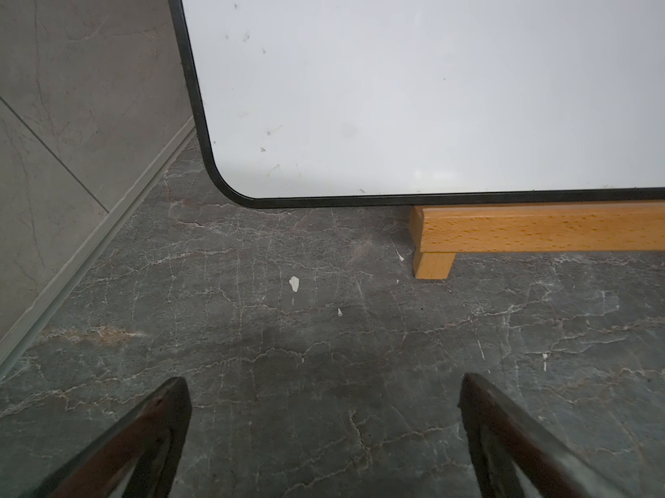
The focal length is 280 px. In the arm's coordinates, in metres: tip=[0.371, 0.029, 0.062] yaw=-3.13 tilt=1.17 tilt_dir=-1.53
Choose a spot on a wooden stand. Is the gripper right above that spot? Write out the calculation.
Wooden stand: pixel (564, 226)
Going straight down, the gripper lands at: (331, 423)
Gap right in the picture ≈ 0.106 m
Gap up in the picture ≈ 0.060 m
Picture right, in the arm's axes = (cos(yaw), sin(yaw)) = (cos(-3.13), sin(-3.13)) = (-1.000, -0.012)
Picture up, in the arm's axes = (-sin(yaw), cos(yaw)) = (0.012, -1.000)
Move = gap right × picture right + gap up × picture up = 0.106 × (-1.000, -0.012) + 0.060 × (0.012, -1.000) = (-0.105, -0.061) m
Target = tip + move = (0.371, 0.029) + (-0.105, -0.061) = (0.266, -0.032) m
Length of the move = √((-0.105)² + (-0.061)²) = 0.121 m
Lined up (within 0.02 m)? 0.121 ≥ 0.02, so no
